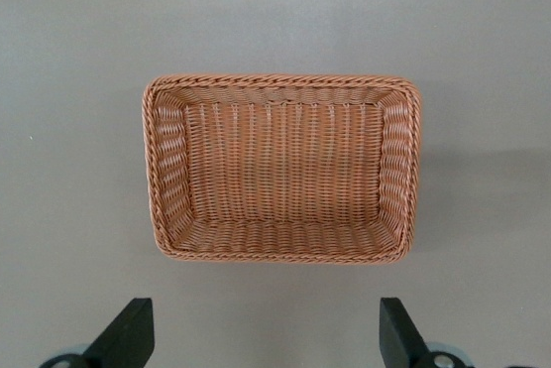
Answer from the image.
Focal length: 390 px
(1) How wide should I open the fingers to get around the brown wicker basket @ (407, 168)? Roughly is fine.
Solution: I'd estimate 24 centimeters.
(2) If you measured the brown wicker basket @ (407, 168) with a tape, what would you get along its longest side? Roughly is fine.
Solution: That's around 34 centimeters.
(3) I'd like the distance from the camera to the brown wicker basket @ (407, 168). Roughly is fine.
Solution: Its depth is about 48 centimeters.
